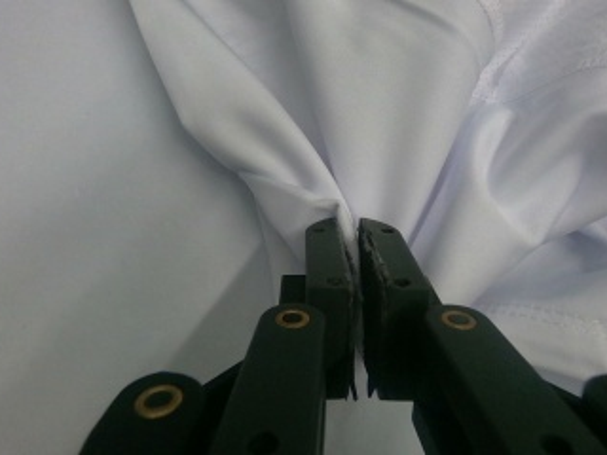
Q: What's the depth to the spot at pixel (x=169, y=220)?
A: approximately 12.4 centimeters
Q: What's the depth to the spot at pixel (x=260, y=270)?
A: approximately 11.9 centimeters
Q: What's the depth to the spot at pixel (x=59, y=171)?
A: approximately 12.5 centimeters
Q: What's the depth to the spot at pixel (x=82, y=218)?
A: approximately 12.1 centimeters
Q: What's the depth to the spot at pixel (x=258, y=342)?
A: approximately 6.5 centimeters
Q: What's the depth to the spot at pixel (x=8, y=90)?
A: approximately 13.3 centimeters
